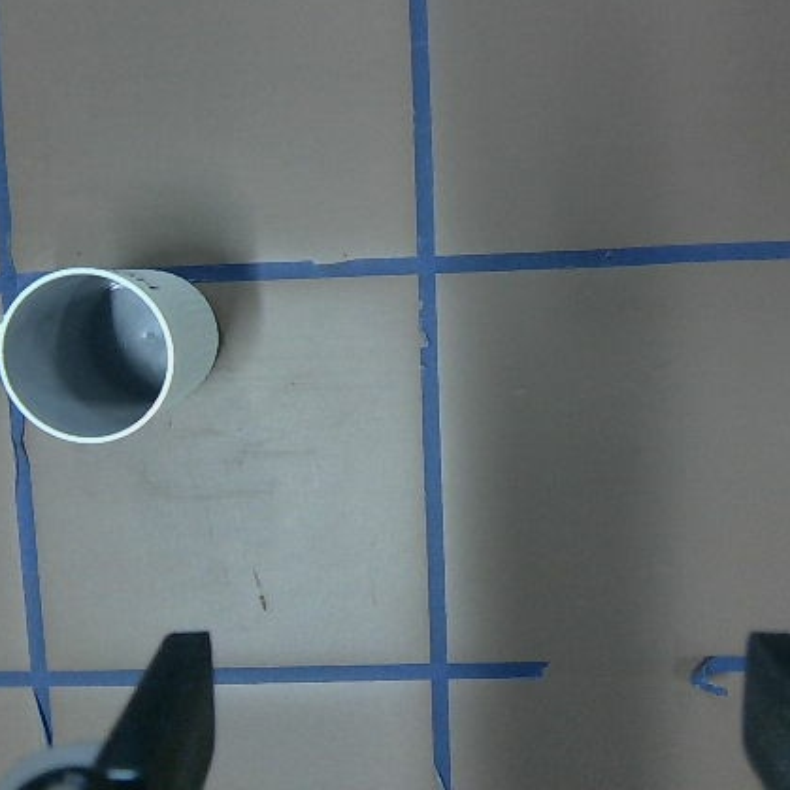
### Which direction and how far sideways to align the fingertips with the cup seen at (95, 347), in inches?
Should be 7.5 inches left.

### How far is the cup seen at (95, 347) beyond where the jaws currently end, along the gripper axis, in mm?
It's 344 millimetres.

